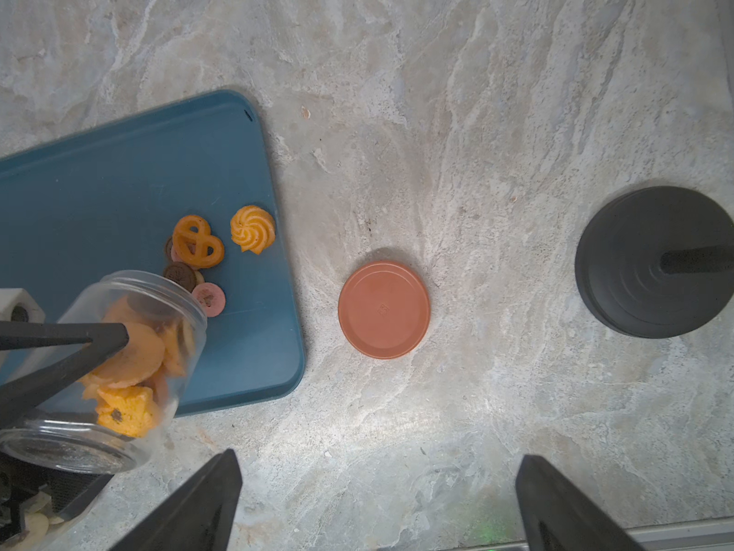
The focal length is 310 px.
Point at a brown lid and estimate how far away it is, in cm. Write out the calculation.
Position in the image: (382, 301)
Edge pixels: (338, 309), (430, 309)
Size in pixels = 430 - 338 = 92 px
Real size ≈ 8.1 cm
Depth = focal length * real size / size in pixels = 310 * 8.1 / 92 = 27.3 cm
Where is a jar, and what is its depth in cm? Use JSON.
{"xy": [95, 431], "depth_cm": 17.8}
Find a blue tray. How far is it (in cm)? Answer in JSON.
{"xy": [67, 213], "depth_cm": 31.7}
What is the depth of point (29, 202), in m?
0.32
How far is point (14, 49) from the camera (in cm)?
31.7
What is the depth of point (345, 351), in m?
0.30
